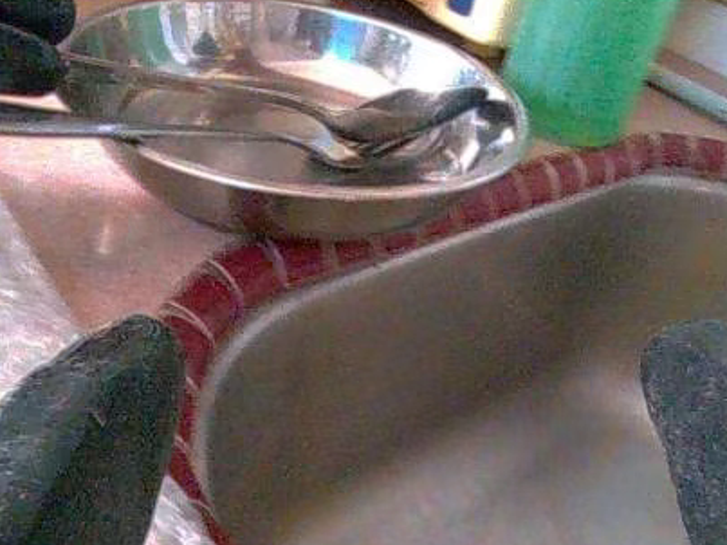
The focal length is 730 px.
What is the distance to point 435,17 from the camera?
1.183ft

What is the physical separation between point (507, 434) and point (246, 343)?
0.653 feet

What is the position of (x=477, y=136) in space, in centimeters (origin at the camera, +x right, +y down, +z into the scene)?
(4.0, -4.8, 25.8)

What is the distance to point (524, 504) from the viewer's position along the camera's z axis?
348mm

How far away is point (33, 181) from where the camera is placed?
233 mm

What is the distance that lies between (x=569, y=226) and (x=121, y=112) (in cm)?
19.1

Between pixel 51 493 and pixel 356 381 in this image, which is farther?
pixel 356 381

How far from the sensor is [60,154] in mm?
249

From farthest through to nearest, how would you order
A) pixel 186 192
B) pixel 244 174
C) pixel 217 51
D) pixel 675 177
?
pixel 675 177 → pixel 217 51 → pixel 244 174 → pixel 186 192

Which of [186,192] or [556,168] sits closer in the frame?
[186,192]

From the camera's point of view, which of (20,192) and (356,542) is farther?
(356,542)

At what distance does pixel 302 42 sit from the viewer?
1.006ft

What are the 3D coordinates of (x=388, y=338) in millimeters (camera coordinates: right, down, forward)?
(9, 26, 276)

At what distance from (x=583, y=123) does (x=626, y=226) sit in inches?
2.39

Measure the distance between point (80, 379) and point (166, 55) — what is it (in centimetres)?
22.9

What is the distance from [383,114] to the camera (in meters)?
0.268

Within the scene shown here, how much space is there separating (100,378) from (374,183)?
0.191 m

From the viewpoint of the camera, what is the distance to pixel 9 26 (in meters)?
0.191

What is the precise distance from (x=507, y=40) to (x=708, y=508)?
293 mm

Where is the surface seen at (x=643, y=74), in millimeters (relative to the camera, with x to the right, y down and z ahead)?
(119, -84, 312)

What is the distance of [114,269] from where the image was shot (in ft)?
0.668

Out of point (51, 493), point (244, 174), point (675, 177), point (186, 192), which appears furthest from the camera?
point (675, 177)

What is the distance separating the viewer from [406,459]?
33.3 cm
